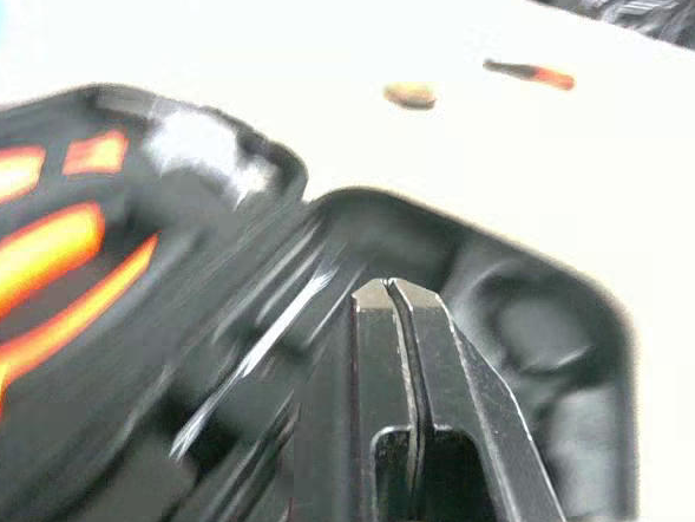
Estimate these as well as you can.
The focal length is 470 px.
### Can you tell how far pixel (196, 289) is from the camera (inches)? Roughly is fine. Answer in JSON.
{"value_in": 6}

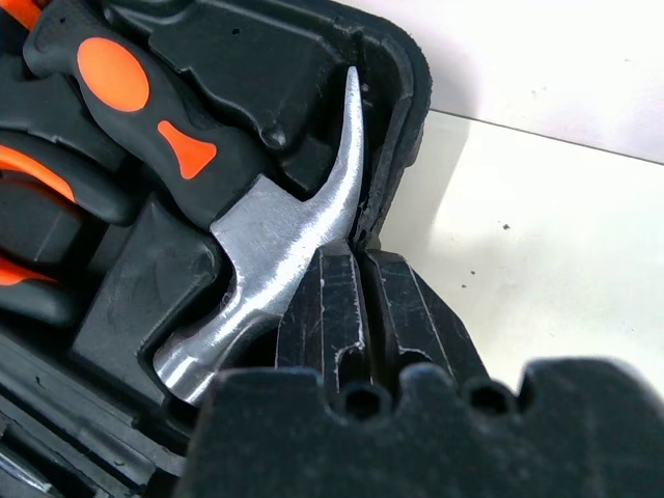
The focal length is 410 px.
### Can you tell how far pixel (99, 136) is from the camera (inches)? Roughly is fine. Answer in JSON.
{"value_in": 5}

